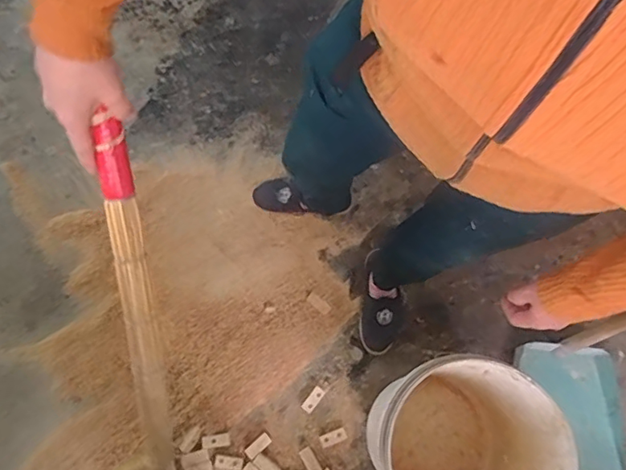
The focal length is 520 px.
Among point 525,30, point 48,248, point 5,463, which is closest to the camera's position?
point 525,30

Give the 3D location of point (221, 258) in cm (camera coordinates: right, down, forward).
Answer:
(-22.8, 5.9, 128.4)

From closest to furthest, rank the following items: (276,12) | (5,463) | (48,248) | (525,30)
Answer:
(525,30)
(5,463)
(48,248)
(276,12)

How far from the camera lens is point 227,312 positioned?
1.23 metres

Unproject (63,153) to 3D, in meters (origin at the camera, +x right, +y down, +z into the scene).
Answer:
(-0.646, -0.210, 1.327)

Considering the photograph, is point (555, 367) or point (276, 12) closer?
point (555, 367)

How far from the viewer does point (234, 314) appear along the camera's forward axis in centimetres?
123.1

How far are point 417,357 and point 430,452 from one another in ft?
0.69

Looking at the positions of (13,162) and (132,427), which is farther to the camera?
(13,162)

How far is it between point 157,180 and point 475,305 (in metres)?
0.85

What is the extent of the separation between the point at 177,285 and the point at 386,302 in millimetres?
510

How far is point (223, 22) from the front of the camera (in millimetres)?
1489

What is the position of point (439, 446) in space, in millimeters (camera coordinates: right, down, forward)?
(282, 473, 1165)

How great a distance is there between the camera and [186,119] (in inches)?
54.85

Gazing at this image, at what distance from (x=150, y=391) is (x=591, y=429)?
0.98 m

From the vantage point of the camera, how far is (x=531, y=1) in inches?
8.68

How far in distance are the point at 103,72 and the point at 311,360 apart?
0.91 m

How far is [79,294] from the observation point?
1239 mm

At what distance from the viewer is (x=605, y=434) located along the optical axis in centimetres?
115.8

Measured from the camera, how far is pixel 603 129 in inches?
9.54

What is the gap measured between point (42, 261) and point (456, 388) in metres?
1.03

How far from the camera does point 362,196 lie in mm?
1349

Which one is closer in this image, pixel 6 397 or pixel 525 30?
pixel 525 30
